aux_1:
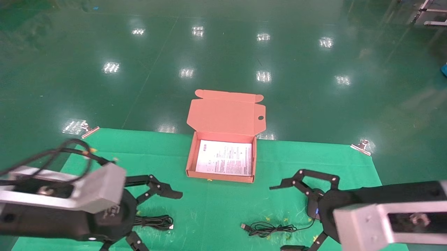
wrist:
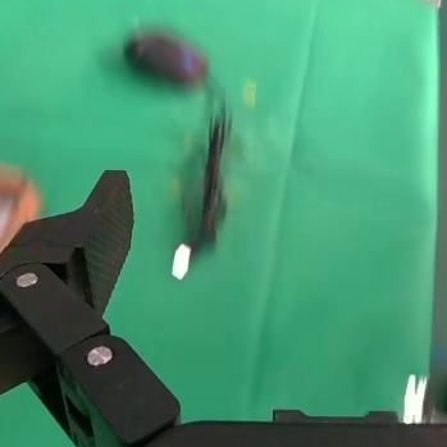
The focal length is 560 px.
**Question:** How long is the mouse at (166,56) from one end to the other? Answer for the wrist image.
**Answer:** 10.0 centimetres.

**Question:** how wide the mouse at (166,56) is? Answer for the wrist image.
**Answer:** 5.2 centimetres.

